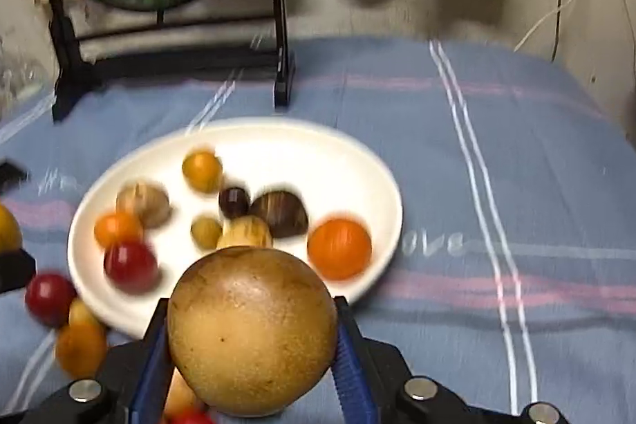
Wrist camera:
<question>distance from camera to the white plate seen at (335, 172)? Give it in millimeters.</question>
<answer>363</answer>
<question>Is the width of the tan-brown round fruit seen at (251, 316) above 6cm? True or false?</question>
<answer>False</answer>
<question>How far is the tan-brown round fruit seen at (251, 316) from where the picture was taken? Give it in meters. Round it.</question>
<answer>0.09</answer>
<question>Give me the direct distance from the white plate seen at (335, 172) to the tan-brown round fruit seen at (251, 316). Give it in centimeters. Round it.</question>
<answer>28</answer>
